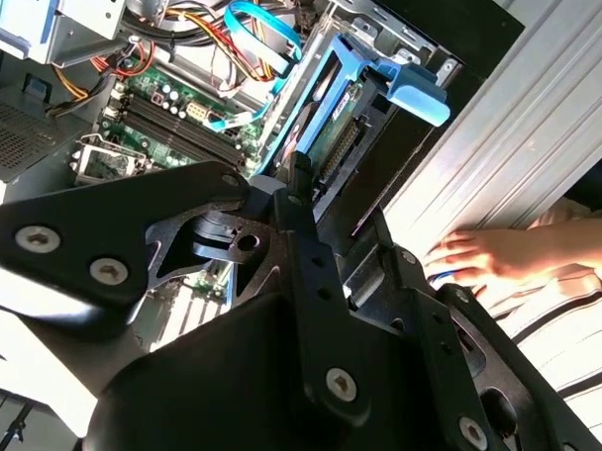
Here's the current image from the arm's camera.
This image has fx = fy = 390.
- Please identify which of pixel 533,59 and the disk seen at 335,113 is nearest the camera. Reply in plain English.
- Between pixel 533,59 and the disk seen at 335,113, the one more in the foreground is the disk seen at 335,113.
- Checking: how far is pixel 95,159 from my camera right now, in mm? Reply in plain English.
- Relative to the camera, pixel 95,159 sits at a depth of 429 mm.
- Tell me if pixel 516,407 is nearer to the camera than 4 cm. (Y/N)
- N
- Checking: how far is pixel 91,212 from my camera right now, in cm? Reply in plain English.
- The estimated depth of pixel 91,212 from the camera is 7.8 cm.
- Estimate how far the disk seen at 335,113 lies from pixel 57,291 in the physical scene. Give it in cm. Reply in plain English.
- A string stretched from pixel 57,291 to the disk seen at 335,113 would measure 11.8 cm.
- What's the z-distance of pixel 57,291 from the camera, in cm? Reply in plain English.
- The camera is separated from pixel 57,291 by 6.3 cm.
